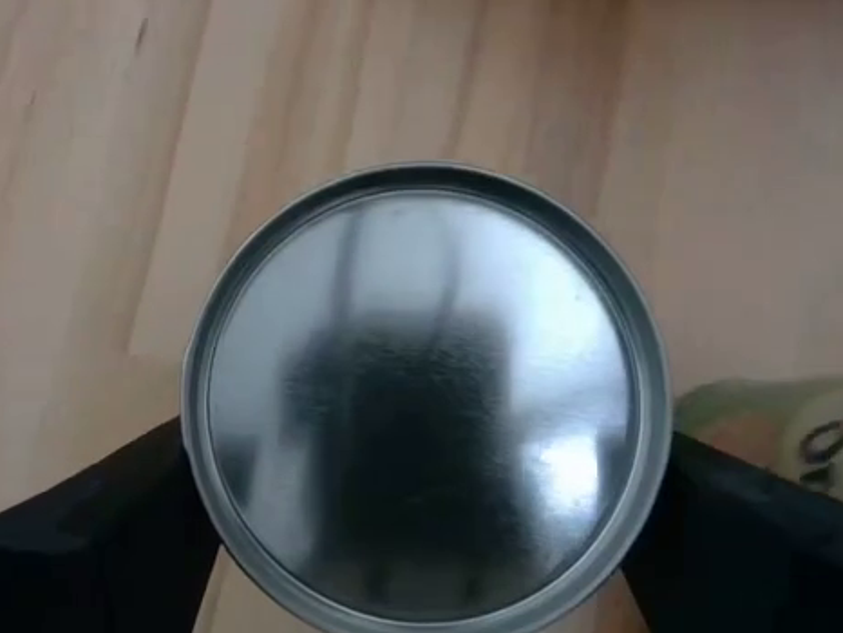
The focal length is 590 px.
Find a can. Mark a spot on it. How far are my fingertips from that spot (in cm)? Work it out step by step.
Where the fingertips would meet: pixel (424, 434), depth ≈ 11.0 cm
Can: pixel (427, 389), depth ≈ 8.3 cm
Forward = object depth − fingertip depth = 8.3 − 11.0 = -2.7 cm
Right of the fingertips ≈ -0.2 cm
Down from the fingertips ≈ -1.1 cm
Distance = √(forward² + right² + down²) = √((-2.7)² + (-0.2)² + (-1.1)²) = 2.9 cm
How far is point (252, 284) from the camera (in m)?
0.09
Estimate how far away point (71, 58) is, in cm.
20.1
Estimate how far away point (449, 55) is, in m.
0.20
